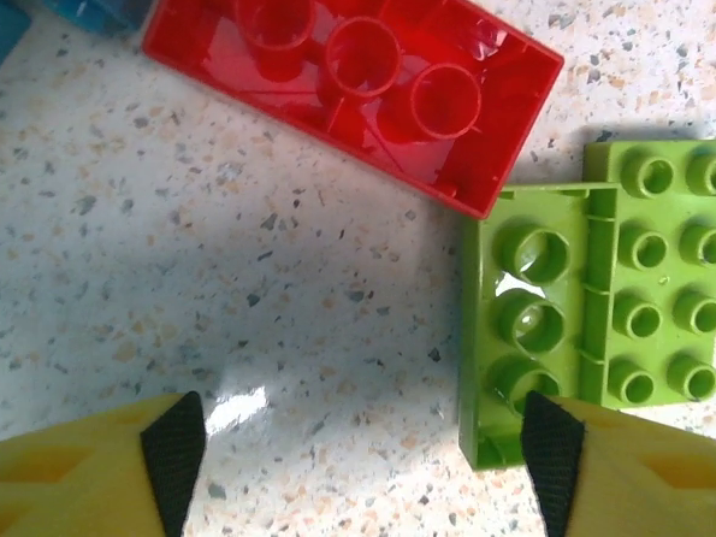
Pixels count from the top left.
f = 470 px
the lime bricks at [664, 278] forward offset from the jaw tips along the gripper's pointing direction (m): 0.027
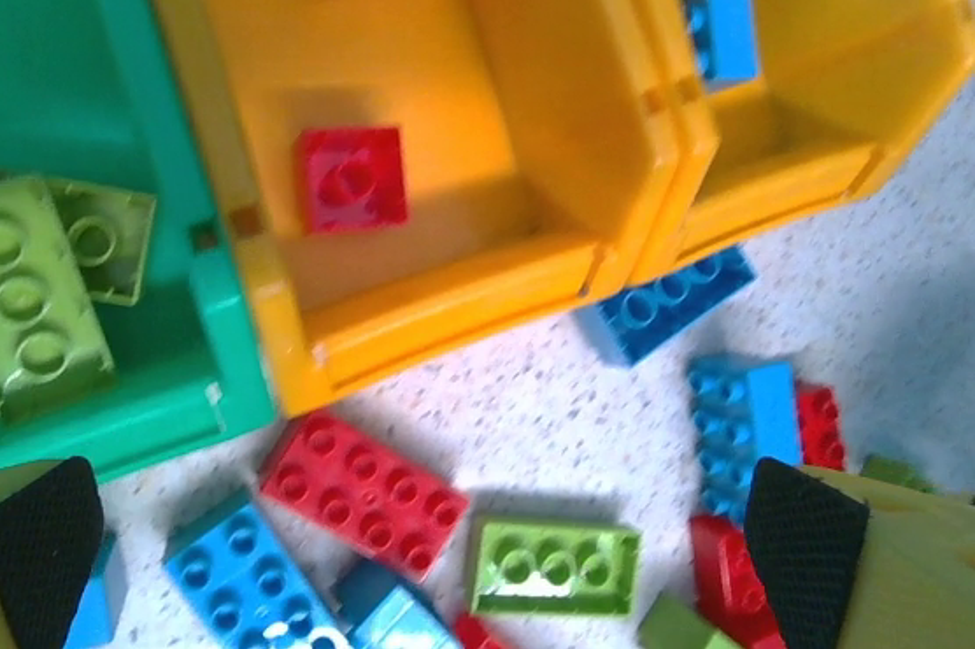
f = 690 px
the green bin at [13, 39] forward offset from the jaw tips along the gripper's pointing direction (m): 0.147
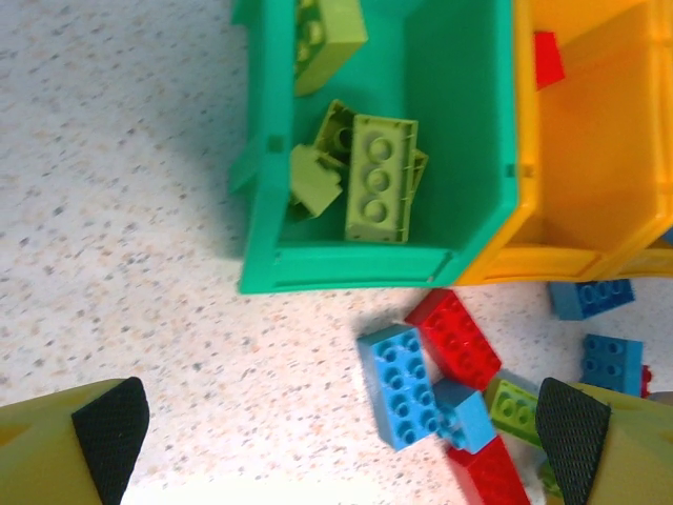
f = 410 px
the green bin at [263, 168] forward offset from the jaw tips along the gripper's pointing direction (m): 0.072
